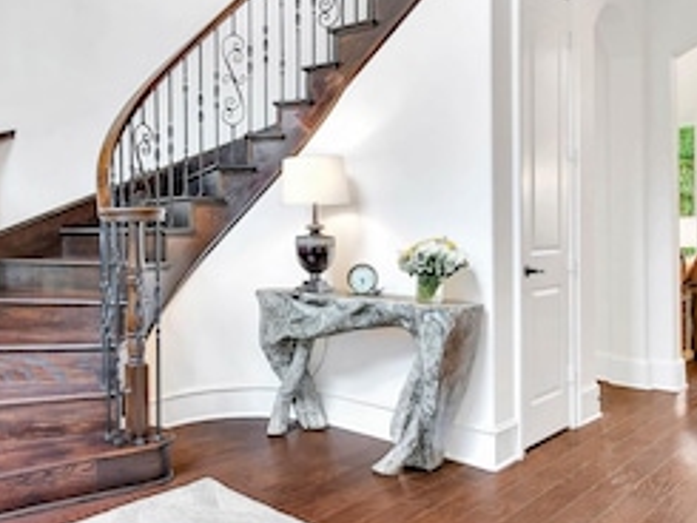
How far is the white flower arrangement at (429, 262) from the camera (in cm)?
314.1
